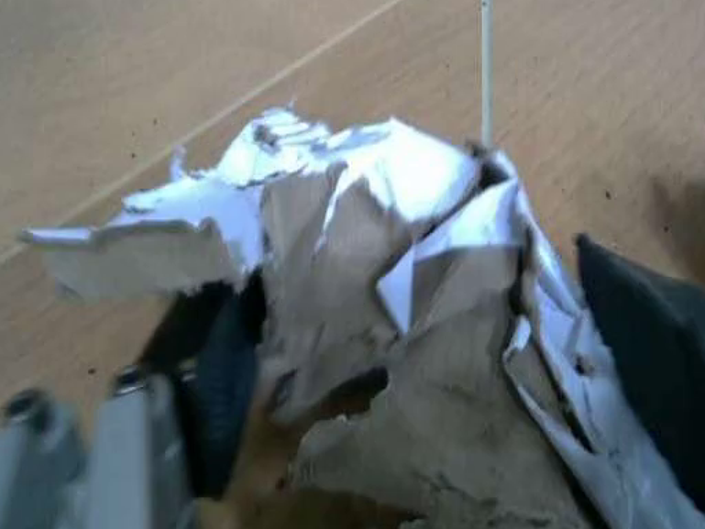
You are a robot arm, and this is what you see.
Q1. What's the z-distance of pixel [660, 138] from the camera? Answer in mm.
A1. about 161 millimetres

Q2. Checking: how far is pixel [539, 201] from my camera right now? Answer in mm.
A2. about 152 millimetres

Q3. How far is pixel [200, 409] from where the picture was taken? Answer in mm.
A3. about 86 millimetres

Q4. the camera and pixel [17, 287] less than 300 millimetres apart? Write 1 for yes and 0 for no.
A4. 1

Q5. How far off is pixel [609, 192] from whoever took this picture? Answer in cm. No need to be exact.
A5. about 15 centimetres

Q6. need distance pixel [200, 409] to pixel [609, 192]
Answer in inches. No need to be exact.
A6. about 6 inches

